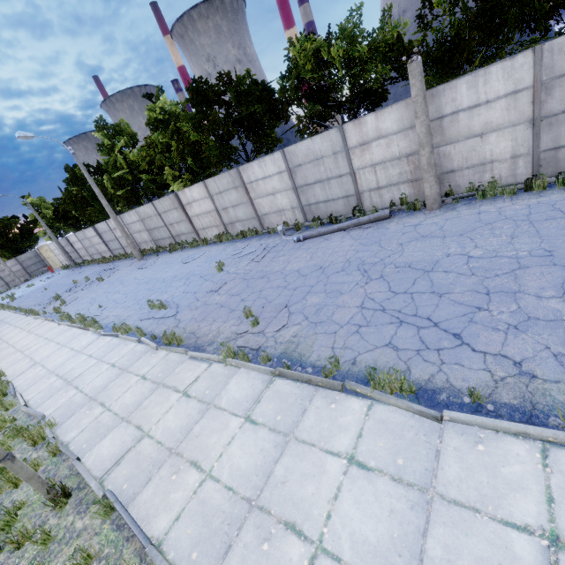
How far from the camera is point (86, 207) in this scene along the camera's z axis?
1233 inches

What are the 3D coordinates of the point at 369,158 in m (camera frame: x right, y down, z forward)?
(3.53, -5.03, 11.45)

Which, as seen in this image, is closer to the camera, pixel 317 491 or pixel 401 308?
pixel 317 491

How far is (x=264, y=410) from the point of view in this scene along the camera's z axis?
5.09 metres

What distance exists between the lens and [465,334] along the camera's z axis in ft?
16.3

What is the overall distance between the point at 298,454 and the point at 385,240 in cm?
736

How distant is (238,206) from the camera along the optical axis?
54.5 ft

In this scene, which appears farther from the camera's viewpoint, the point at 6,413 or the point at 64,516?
the point at 6,413

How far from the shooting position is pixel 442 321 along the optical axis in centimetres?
540

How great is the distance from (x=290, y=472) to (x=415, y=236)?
767 centimetres

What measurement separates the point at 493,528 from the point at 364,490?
129 cm

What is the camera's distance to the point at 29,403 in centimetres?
857

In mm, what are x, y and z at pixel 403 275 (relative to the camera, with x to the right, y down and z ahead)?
(3112, -170, 7242)

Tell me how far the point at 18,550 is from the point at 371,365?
6.38 meters

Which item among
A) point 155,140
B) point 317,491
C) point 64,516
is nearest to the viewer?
point 317,491

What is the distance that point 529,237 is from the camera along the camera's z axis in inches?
264

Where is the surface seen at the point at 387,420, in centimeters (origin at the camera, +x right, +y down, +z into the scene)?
(153, 202, 412)

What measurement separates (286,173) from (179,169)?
1398 centimetres

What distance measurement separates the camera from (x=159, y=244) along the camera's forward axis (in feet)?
77.9

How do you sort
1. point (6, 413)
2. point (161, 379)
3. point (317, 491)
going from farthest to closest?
1. point (6, 413)
2. point (161, 379)
3. point (317, 491)

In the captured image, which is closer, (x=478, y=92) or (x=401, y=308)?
(x=401, y=308)

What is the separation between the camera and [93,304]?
16.4 metres

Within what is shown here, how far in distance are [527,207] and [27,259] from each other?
5866 centimetres
